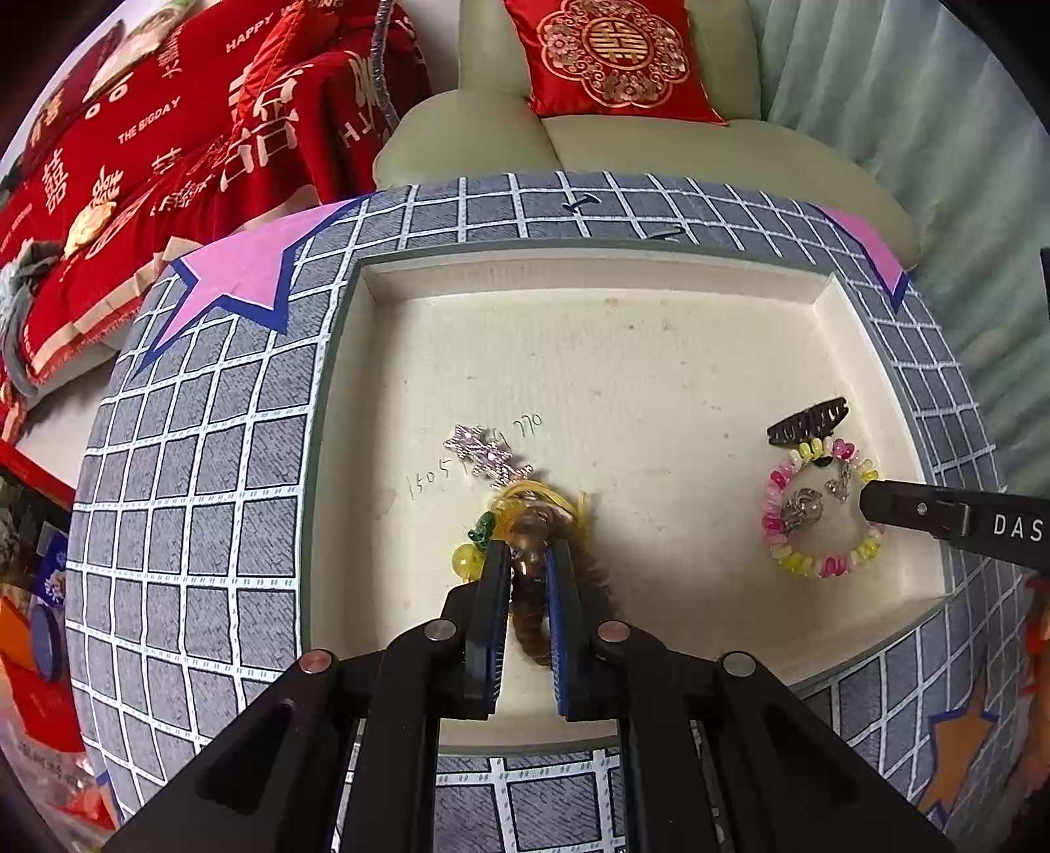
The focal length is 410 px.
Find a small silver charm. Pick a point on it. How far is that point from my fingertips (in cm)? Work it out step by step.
Where the fingertips would meet: pixel (528, 554), depth ≈ 13.1 cm
Small silver charm: pixel (493, 460), depth ≈ 16.5 cm
Forward = object depth − fingertip depth = 16.5 − 13.1 = 3.4 cm
Right of the fingertips ≈ -1.4 cm
Down from the fingertips ≈ -3.0 cm
Total distance = √(forward² + right² + down²) = √(3.4² + (-1.4)² + (-3.0)²) = 4.7 cm
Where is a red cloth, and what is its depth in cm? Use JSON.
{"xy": [308, 143], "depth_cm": 43.8}
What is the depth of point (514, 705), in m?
0.13
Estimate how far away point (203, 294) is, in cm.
22.2
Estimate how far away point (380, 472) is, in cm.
16.4
